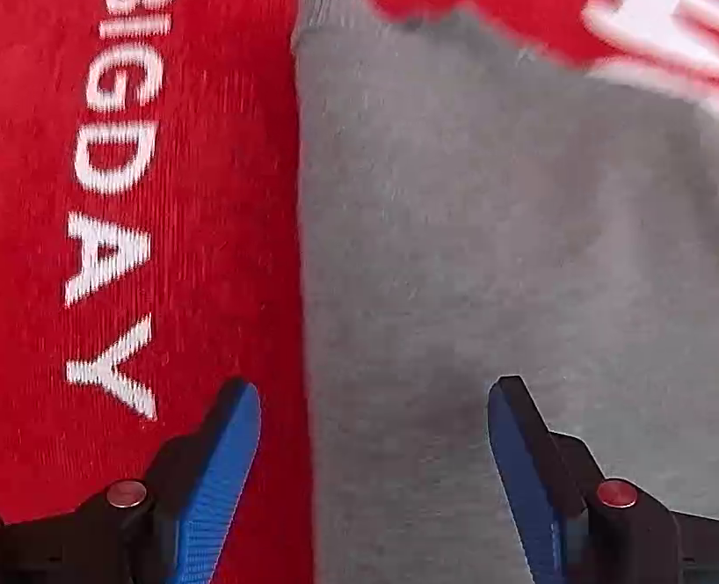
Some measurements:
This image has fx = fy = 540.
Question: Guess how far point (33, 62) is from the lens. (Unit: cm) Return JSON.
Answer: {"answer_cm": 17.9}

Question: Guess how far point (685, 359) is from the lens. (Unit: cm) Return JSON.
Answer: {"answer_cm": 13.4}

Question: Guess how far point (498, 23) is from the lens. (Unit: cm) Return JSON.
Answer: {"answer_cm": 20.5}

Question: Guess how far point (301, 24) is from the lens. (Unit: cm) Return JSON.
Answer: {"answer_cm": 14.6}

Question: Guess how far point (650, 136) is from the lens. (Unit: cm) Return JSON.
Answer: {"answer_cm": 15.4}

